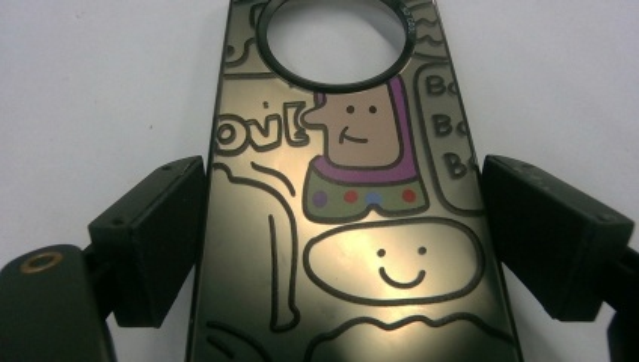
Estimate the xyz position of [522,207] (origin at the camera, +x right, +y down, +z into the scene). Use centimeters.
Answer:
(4.7, 0.6, 7.5)

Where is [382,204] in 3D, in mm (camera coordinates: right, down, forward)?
(16, 6, 82)

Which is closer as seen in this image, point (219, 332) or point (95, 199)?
point (219, 332)

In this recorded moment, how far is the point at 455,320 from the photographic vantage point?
0.235 ft

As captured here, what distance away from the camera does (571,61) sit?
0.12m

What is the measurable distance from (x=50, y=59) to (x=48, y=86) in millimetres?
14

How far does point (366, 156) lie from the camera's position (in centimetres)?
8.8

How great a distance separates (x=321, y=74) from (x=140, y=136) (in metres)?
0.07

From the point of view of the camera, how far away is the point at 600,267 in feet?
0.20

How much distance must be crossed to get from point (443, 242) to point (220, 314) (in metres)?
0.05

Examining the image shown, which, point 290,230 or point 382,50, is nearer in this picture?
point 290,230

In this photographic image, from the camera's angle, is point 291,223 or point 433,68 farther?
point 433,68

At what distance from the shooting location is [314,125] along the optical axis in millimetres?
91

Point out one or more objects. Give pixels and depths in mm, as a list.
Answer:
- cartoon tag (354, 227): 80 mm

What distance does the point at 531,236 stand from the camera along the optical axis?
73 millimetres

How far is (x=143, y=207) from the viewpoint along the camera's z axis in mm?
66

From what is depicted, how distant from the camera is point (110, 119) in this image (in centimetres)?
11.4

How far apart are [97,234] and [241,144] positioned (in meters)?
0.04
